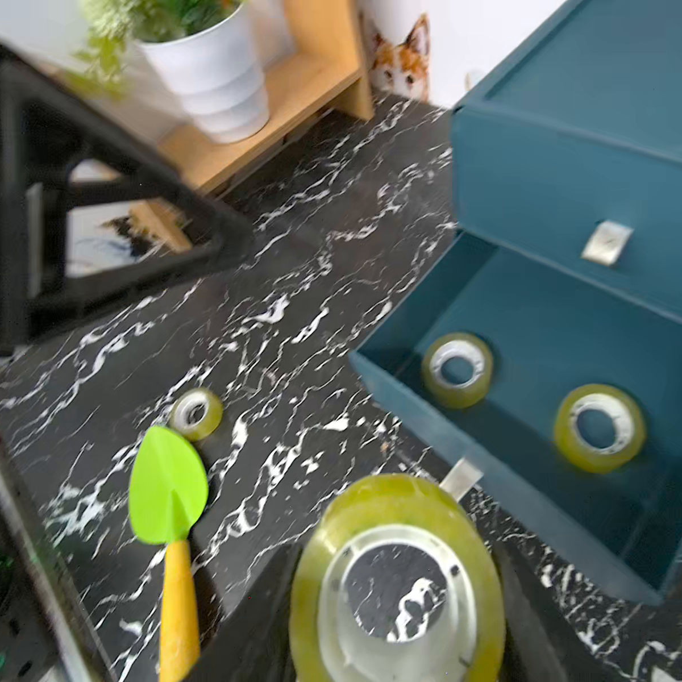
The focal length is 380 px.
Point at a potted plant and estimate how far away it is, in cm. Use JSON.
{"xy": [193, 36], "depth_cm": 40.2}
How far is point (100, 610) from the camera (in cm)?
31.3
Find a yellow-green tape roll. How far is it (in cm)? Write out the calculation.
Position in the image: (595, 396)
Edge pixels: (567, 459), (630, 396)
Size in the image = sqrt((630 - 567)^2 + (459 - 396)^2) = 89 px
Real size ≈ 5.2 cm
Distance from the camera = focal length * real size / size in the image = 380 * 5.2 / 89 = 22.2 cm
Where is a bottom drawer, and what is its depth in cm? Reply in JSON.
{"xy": [565, 335], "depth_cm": 27.8}
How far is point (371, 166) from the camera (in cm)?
56.1
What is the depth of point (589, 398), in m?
0.242
